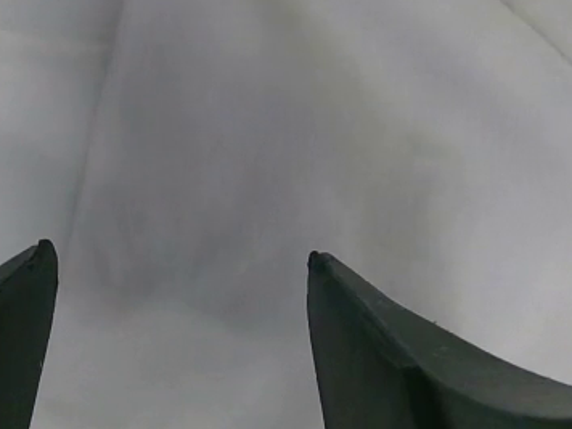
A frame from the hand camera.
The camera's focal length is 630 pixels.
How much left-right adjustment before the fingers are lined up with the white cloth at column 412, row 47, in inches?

right: 2.5 in

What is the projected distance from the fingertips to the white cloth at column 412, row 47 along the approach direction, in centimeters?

approx. 6.1 cm

